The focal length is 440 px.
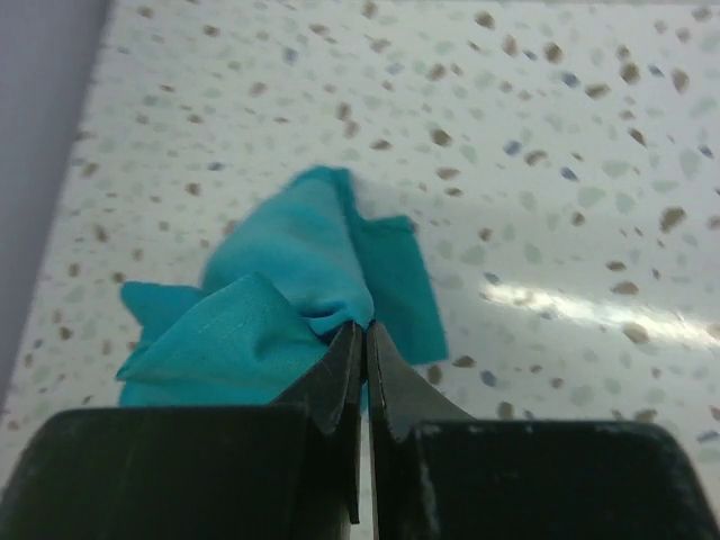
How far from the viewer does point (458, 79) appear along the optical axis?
1.447 feet

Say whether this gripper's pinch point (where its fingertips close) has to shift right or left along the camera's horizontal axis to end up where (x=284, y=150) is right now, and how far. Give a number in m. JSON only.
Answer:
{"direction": "left", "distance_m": 0.093}

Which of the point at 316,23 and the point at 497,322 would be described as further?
the point at 316,23

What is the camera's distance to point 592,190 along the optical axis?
1.293ft

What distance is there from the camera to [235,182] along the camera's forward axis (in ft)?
1.664

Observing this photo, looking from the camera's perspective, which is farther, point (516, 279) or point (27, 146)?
point (27, 146)

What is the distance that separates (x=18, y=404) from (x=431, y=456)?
28.73 inches

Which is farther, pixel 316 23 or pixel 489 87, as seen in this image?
pixel 316 23

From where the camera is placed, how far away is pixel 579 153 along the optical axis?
40.0 cm

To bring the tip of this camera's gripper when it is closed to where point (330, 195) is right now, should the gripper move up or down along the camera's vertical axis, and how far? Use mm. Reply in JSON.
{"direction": "up", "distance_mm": 96}

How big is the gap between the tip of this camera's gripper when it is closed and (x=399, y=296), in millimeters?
278

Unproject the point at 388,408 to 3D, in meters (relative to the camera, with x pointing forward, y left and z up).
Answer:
(0.075, -0.003, -0.022)

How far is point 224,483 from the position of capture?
0.030 m

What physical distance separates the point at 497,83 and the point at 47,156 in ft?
1.885

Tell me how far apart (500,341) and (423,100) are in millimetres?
251

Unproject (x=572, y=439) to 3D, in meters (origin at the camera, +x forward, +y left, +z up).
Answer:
(0.032, -0.015, -0.012)

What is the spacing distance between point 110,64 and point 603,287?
65.7cm

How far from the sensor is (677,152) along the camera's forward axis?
0.377m

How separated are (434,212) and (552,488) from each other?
416 millimetres

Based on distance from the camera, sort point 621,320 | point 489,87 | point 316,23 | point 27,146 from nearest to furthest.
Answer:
point 621,320
point 489,87
point 316,23
point 27,146

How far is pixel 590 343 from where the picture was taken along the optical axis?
38.2cm

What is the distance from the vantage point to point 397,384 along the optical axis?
0.294 feet

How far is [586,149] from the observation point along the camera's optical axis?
39.9 centimetres

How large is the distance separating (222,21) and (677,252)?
0.555m

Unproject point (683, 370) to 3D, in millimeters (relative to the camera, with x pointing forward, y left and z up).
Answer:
(360, -259, -77)

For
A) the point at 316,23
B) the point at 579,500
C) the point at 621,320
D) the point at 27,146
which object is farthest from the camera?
the point at 27,146

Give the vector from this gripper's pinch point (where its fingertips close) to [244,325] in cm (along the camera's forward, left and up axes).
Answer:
(0.4, 4.2, 0.1)
